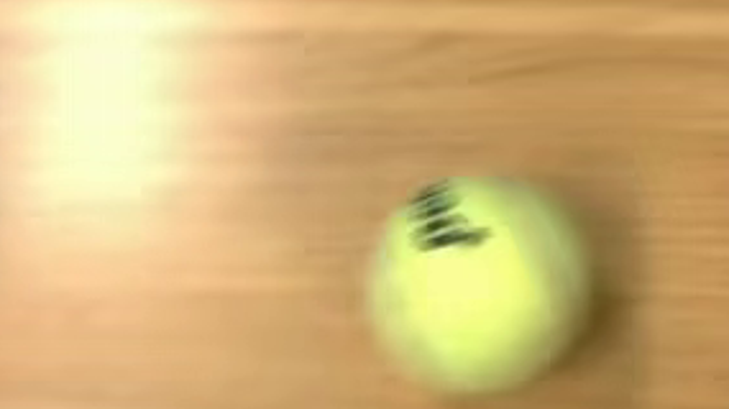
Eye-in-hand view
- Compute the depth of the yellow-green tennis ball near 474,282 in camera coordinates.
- 26.9 cm
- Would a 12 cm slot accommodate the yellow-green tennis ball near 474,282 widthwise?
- yes
